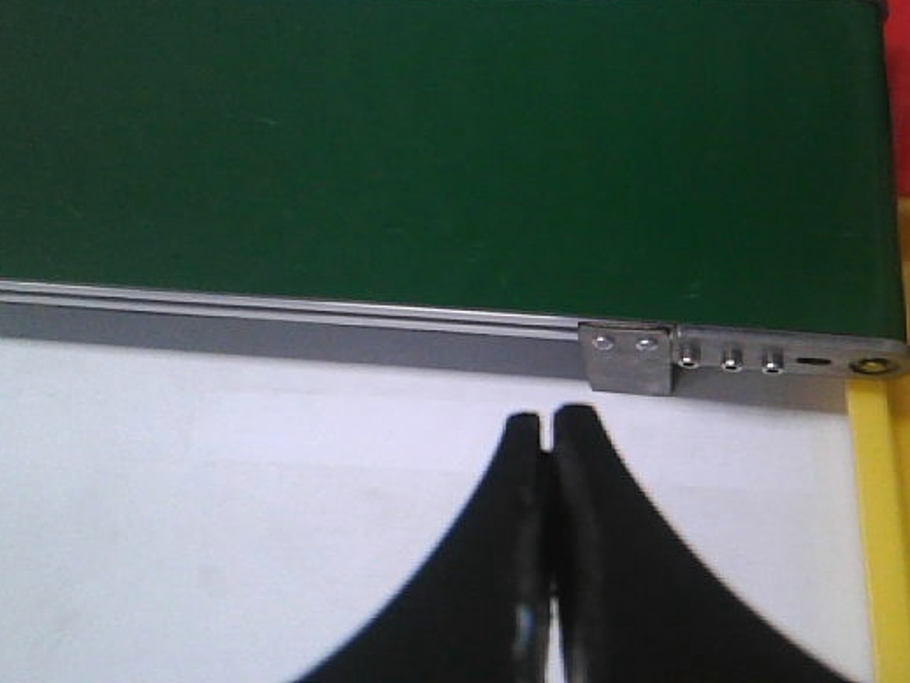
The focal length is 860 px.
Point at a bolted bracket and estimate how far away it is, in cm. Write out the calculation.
Location: (626, 357)
Opposite edges: (584, 359), (671, 359)
Apparent size = 671 - 584 = 87 px
Physical size ≈ 3.4 cm
Distance = focal length · physical size / apparent size = 860 · 3.4 / 87 = 33.6 cm
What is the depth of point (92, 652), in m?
0.34
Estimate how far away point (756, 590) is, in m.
0.33
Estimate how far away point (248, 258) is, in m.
0.34
